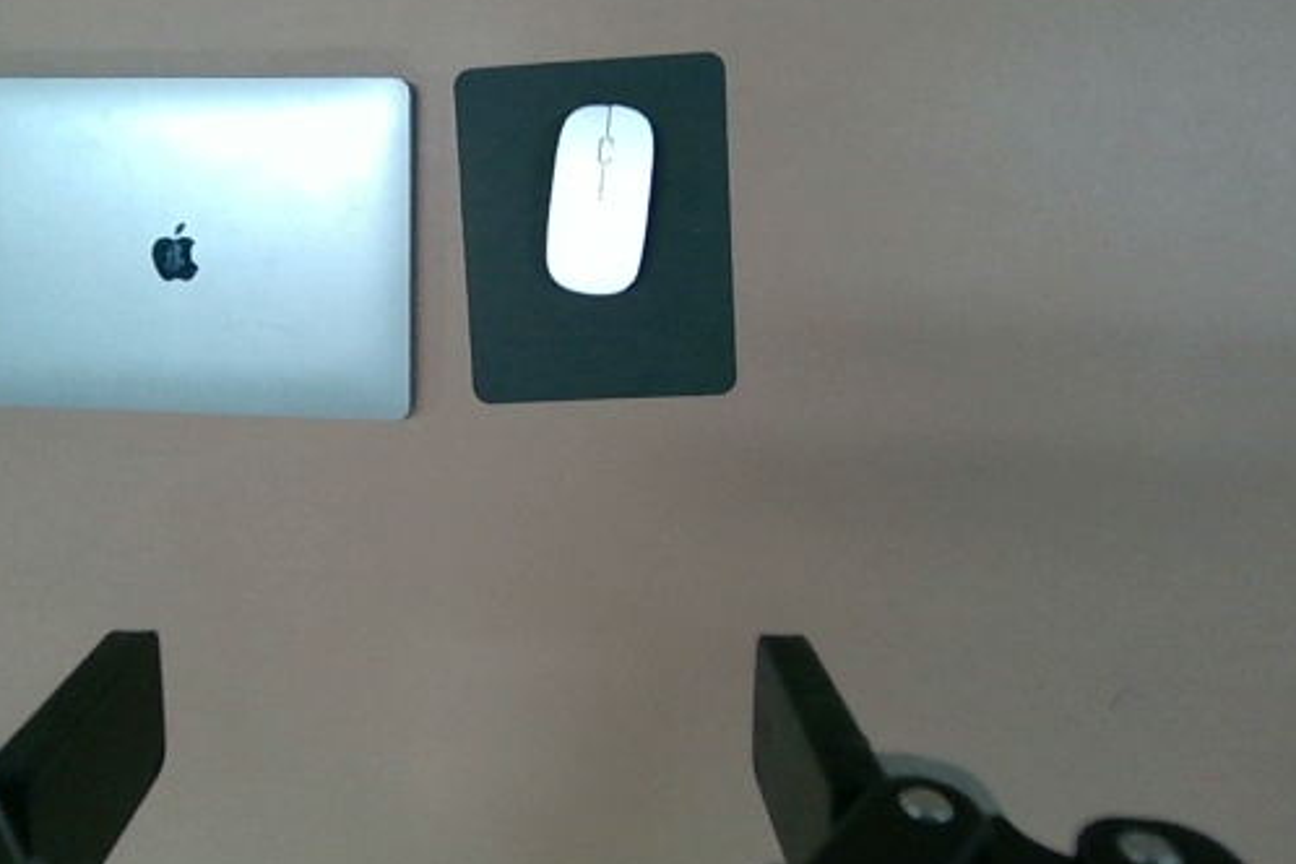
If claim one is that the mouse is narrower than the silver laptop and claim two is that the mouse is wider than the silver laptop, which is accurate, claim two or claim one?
claim one
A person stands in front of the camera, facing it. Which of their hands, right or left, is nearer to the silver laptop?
right
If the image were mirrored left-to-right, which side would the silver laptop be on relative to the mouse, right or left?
right
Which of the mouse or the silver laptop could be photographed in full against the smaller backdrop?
the mouse
